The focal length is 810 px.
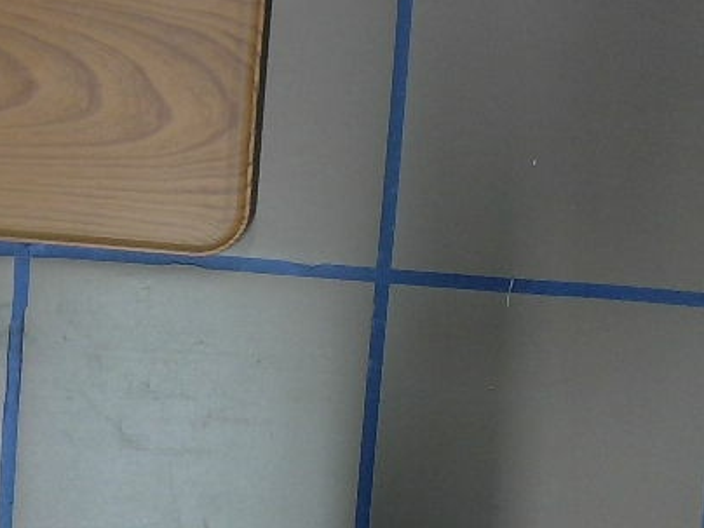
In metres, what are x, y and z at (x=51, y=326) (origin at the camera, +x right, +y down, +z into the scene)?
(-0.201, 0.042, 0.532)

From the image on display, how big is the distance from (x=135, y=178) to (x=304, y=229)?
0.117 meters

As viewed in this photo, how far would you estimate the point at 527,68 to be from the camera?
552 mm

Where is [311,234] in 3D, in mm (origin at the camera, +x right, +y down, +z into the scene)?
(-28, -20, 543)

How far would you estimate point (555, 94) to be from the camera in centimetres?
55.3

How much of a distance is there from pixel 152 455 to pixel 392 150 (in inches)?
10.32

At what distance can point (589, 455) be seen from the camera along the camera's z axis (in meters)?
0.553

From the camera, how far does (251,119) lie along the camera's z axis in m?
0.539

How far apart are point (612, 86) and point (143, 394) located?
37.8cm

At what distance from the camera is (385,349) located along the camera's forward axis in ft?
1.789

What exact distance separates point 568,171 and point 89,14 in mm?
335

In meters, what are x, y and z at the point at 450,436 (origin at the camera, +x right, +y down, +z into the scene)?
(0.067, 0.118, 0.548)

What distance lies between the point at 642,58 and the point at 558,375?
221mm

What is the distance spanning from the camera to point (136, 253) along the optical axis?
1.757 ft

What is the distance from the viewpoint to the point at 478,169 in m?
0.550

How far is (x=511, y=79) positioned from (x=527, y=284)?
0.455 feet

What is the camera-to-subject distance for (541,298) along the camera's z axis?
0.552m

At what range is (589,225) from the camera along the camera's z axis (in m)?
0.554
